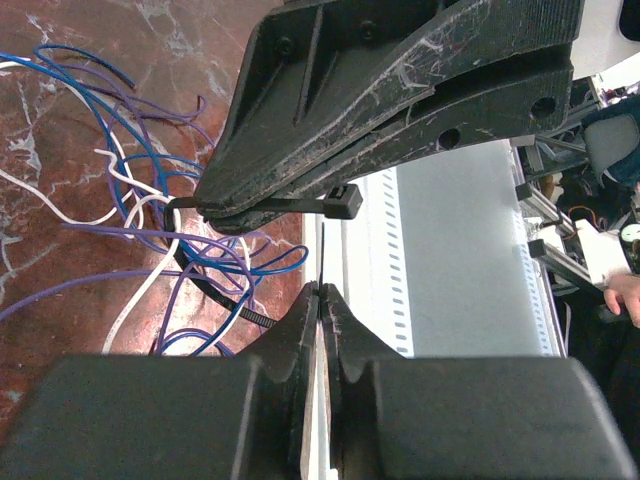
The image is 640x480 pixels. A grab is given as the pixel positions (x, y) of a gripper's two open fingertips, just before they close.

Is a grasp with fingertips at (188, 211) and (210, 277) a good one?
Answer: Yes

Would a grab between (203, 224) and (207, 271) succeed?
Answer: Yes

